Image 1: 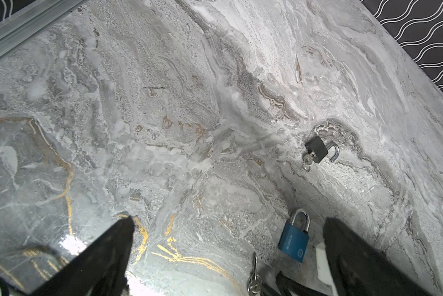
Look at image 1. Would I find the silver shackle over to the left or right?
Right.
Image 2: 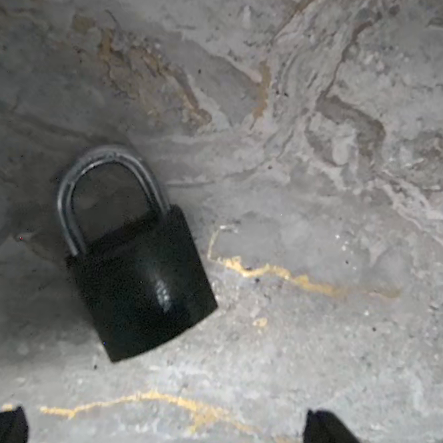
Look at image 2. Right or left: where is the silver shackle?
Left.
